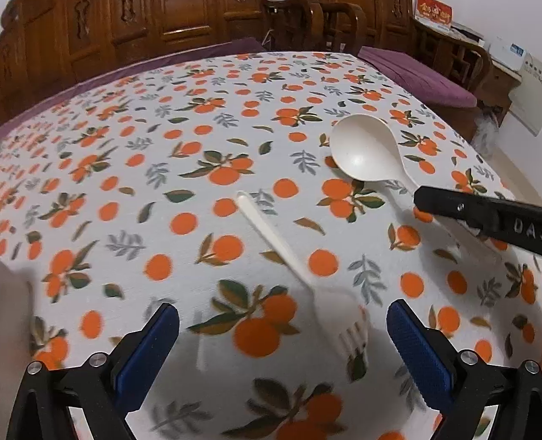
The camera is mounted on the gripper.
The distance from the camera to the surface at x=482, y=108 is 94.6cm.
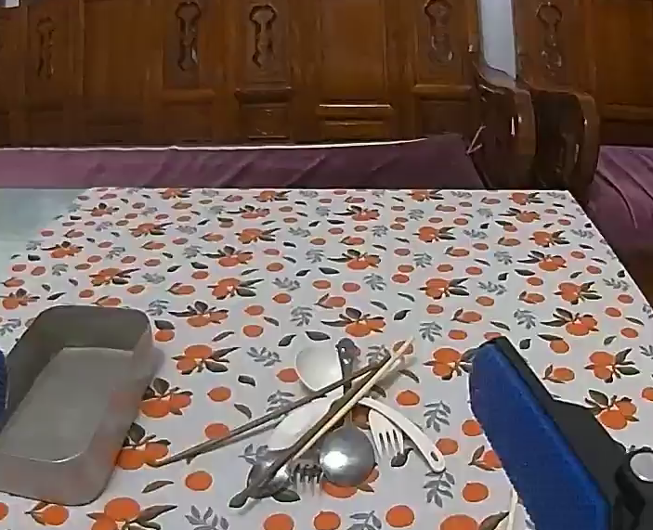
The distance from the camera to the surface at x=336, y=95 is 150.4cm.
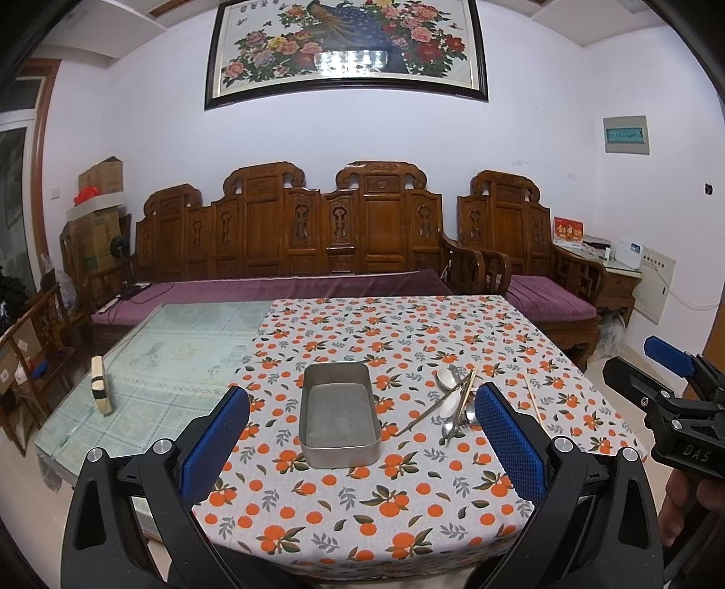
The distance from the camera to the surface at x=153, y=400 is 47.2cm.
